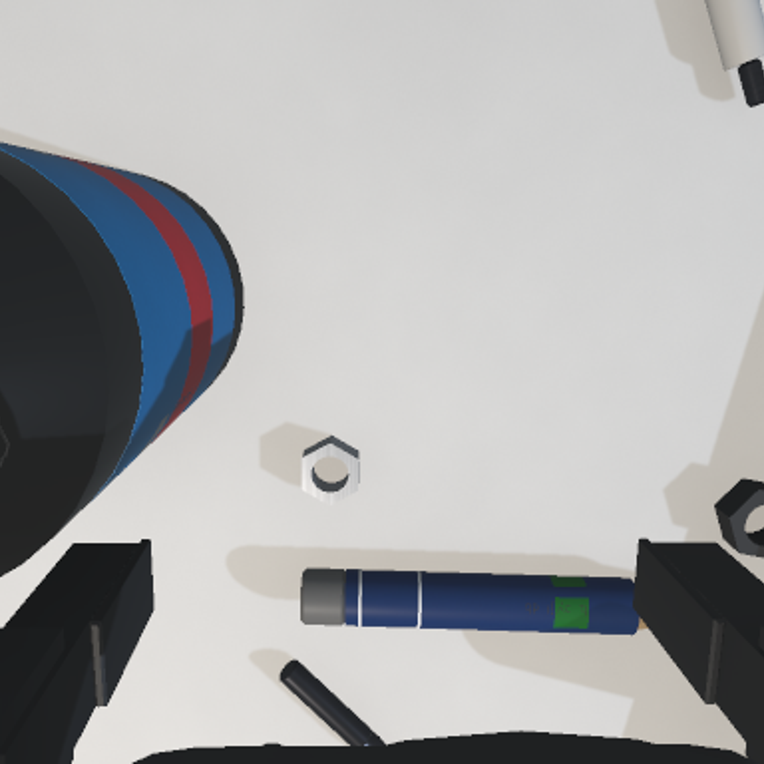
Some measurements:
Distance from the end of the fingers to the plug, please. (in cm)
15.4 cm.

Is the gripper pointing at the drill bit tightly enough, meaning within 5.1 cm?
Nope.

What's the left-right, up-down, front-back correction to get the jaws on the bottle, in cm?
Left by 5.1 cm / up by 5.0 cm / back by 4.0 cm.

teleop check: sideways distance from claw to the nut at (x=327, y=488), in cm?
Left by 1.4 cm.

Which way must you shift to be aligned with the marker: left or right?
Right.

